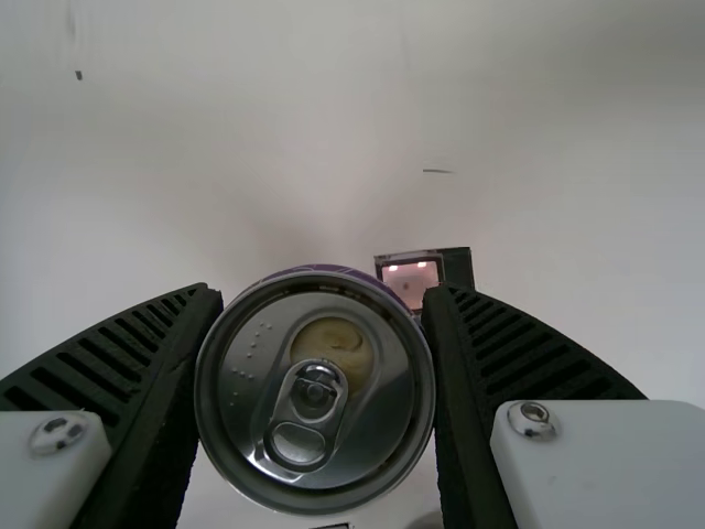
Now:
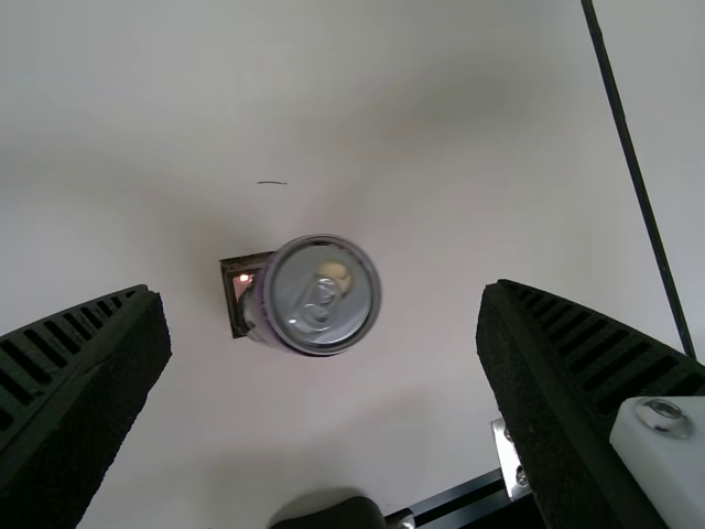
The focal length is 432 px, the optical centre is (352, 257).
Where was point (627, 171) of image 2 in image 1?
out of view
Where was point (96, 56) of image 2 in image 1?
[259, 31]
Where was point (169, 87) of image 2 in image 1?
[330, 62]
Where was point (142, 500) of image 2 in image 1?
hidden
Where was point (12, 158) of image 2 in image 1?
[183, 144]
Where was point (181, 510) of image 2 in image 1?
hidden
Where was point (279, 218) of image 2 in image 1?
[440, 212]
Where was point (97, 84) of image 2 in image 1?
[259, 62]
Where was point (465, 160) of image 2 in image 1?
[677, 142]
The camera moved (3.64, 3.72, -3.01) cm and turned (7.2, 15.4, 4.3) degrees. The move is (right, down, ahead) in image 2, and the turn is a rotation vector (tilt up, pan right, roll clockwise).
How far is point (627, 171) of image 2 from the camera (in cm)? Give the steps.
In image 1: out of view, so can't triangulate
Depth ≈ 48.3 cm
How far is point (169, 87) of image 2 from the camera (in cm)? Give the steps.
In image 1: (330, 62)
Lens distortion: small
Corrected for the turn = (330, 62) rotated by (-7.2, -15.4, -4.3) degrees = (200, 122)
Shift in y = 122 - 87 = 35 px
Pixels from centre = 122 - 257 = -135 px
Depth = (focal length * move down - pixels from centre * move ahead) / shift = (432 * 3.72 - (-135) * (-3.01)) / 35 = (1607.04 - 406.35) / 35 = 1200.69 / 35 = 34.3 cm
